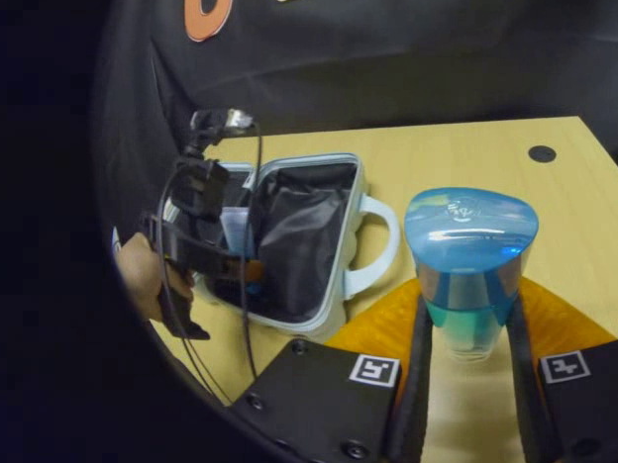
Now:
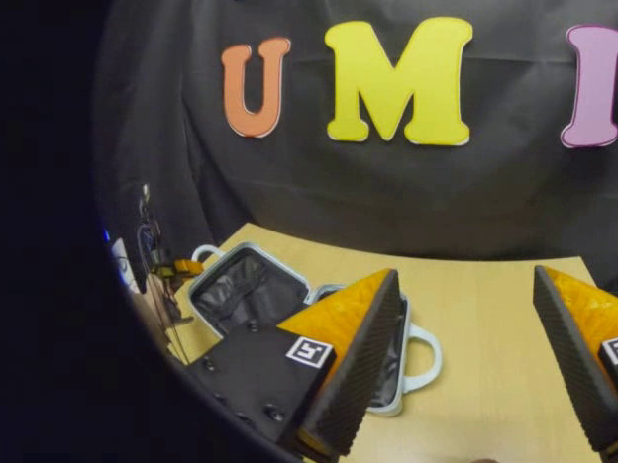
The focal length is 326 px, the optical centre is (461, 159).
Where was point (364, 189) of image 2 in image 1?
[320, 48]
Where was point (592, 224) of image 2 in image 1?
[588, 71]
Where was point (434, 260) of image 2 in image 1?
[403, 127]
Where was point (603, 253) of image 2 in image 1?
[606, 110]
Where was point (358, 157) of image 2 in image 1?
[307, 14]
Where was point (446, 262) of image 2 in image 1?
[419, 123]
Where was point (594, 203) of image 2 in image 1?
[585, 44]
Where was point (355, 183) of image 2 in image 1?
[309, 43]
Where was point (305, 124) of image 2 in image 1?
out of view
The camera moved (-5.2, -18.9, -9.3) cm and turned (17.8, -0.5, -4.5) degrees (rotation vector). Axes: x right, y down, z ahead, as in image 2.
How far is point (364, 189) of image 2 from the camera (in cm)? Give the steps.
Match in image 1: (320, 48)
Lens distortion: too large to triangulate
Depth by eye ≈ 82.8 cm
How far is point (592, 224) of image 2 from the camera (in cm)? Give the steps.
Match in image 1: (588, 71)
Lens distortion: too large to triangulate
Depth by eye ≈ 82.5 cm
